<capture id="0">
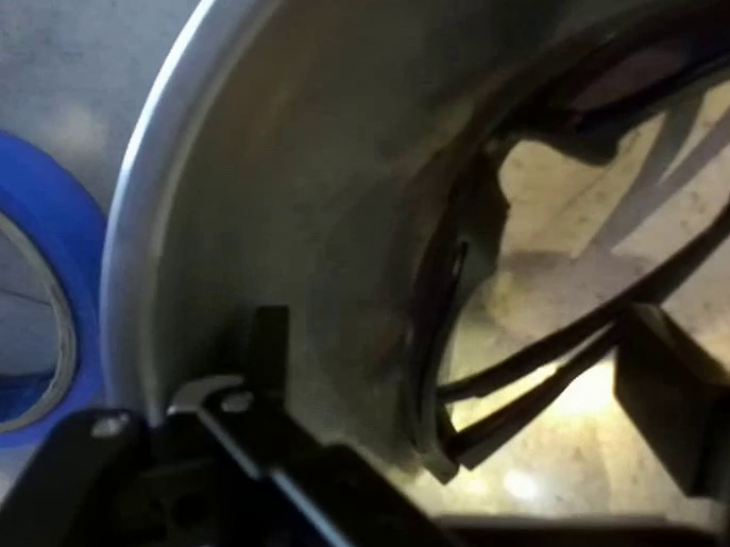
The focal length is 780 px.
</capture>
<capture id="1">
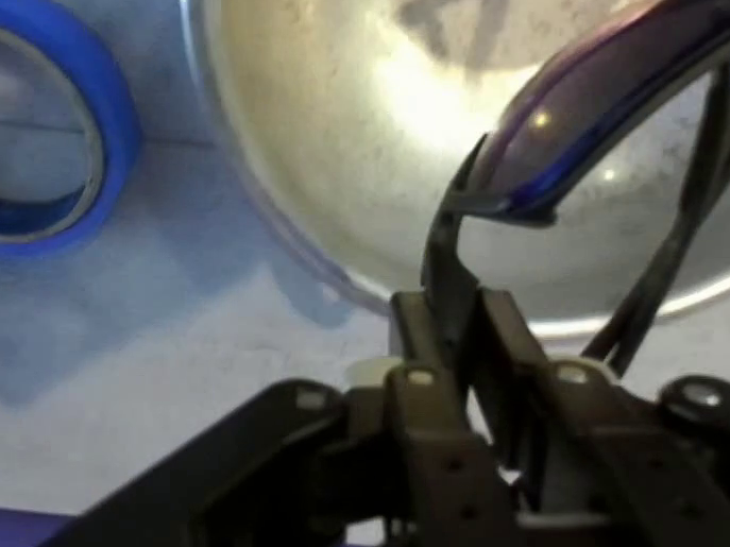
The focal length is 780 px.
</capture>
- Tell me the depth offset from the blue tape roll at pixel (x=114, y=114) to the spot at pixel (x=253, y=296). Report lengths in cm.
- About 7.0 cm.
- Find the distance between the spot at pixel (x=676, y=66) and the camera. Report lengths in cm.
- About 14.1 cm.
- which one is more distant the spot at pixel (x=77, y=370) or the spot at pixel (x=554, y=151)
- The spot at pixel (x=77, y=370).
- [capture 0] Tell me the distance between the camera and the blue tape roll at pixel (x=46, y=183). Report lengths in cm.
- About 20.1 cm.
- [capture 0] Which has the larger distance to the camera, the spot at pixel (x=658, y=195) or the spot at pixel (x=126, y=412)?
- The spot at pixel (x=658, y=195).
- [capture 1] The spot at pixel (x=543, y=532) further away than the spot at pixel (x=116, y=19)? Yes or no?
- No.
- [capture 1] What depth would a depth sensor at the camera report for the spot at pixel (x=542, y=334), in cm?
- About 24.1 cm.
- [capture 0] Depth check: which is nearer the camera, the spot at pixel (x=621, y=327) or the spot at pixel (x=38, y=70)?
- The spot at pixel (x=621, y=327).
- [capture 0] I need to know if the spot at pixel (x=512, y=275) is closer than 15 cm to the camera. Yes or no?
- No.
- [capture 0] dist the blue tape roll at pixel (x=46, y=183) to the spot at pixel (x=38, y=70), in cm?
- About 2.9 cm.
